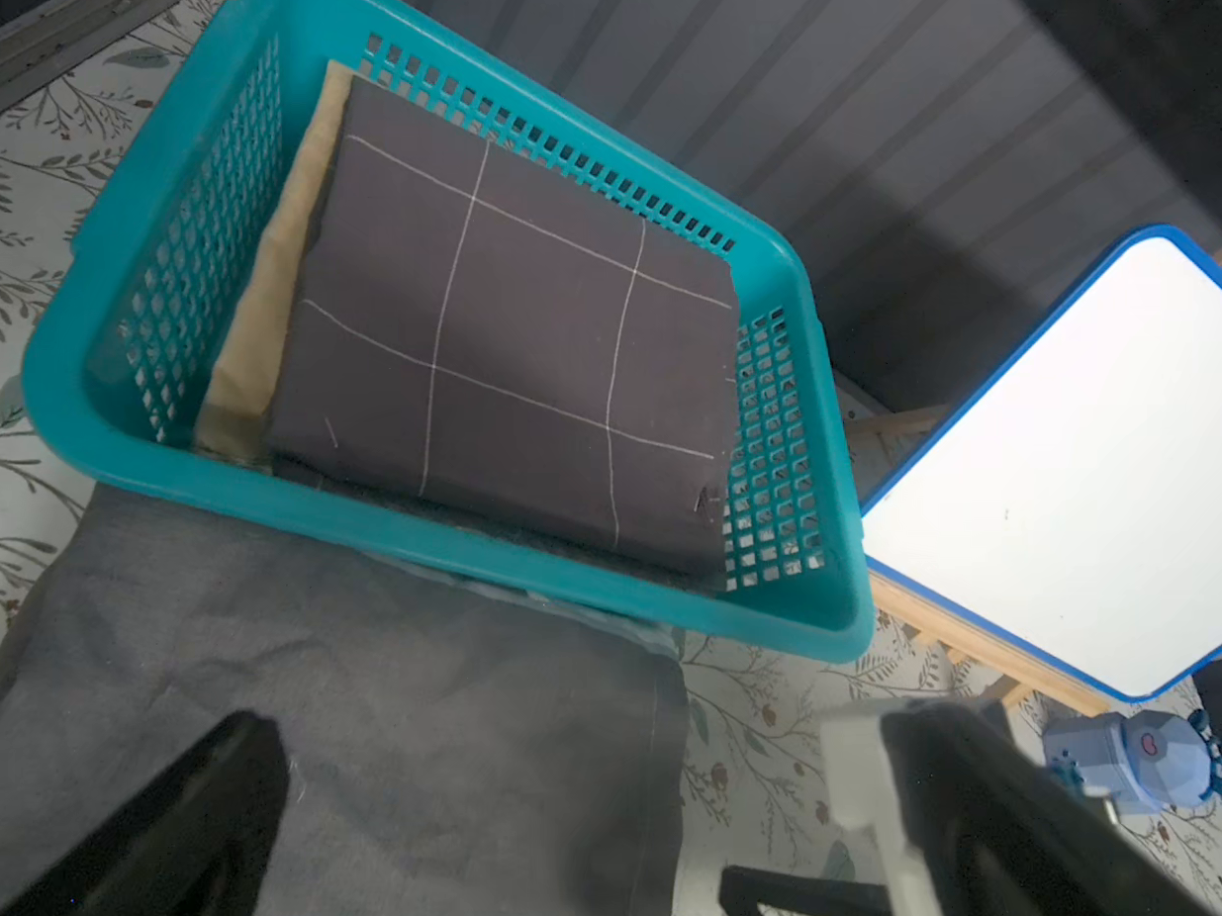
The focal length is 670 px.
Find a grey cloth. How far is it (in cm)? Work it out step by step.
Position in the image: (508, 358)
Endpoints: (302, 267), (735, 385)
Size in the image = √((735 - 302)² + (385 - 267)²) = 449 px
Actual size ≈ 23.6 cm
Depth = focal length · actual size / size in the image = 670 · 23.6 / 449 = 35.2 cm
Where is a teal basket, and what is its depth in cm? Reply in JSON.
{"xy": [132, 329], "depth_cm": 21.8}
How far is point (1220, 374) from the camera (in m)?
0.33
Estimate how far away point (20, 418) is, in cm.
26.5
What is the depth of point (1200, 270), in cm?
30.5
